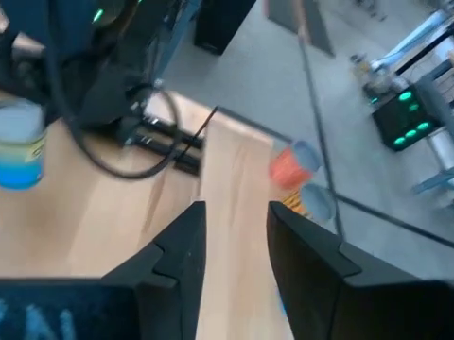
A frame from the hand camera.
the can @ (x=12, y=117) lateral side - left
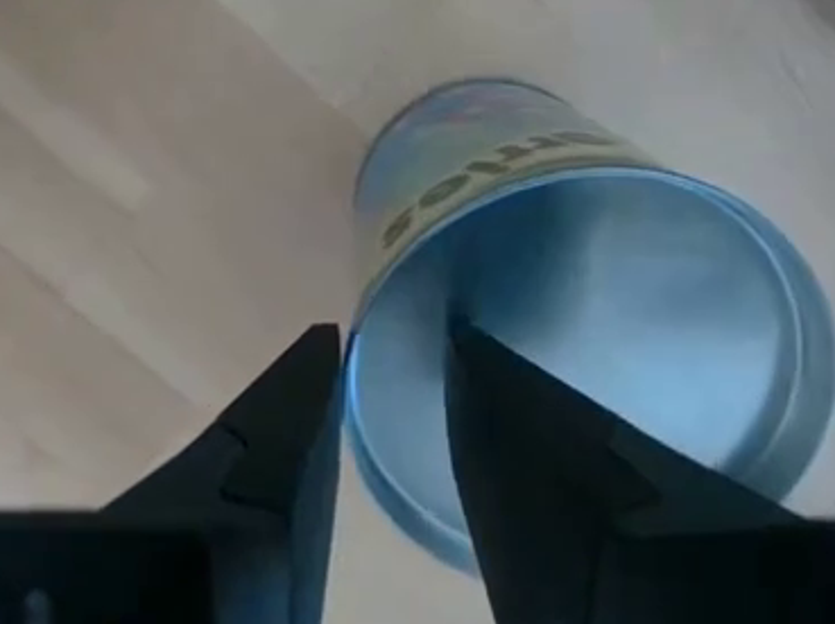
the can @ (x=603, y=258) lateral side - right
